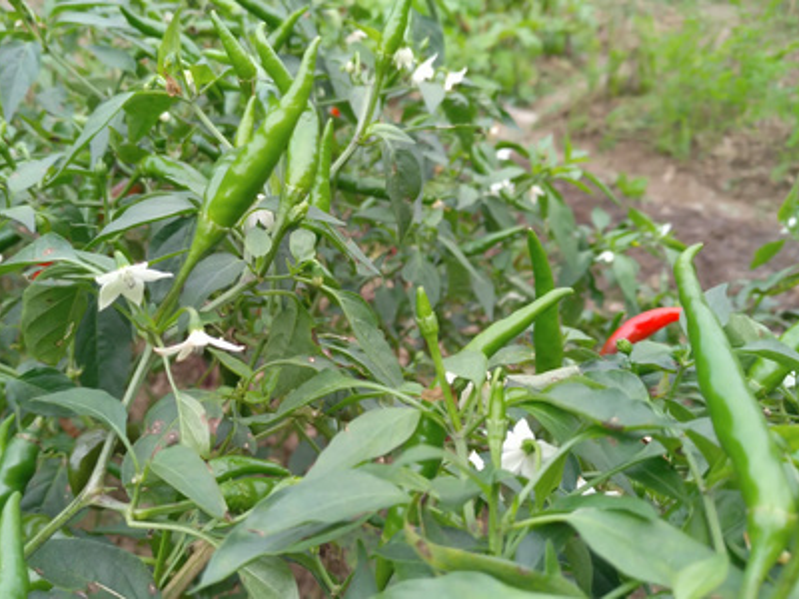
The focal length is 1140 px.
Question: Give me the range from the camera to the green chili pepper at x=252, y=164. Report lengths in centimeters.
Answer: around 28.7 centimeters

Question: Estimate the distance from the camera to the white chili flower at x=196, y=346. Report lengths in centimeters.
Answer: around 28.1 centimeters

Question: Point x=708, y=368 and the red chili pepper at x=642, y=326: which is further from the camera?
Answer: the red chili pepper at x=642, y=326

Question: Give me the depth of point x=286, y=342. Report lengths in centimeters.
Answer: around 32.4 centimeters

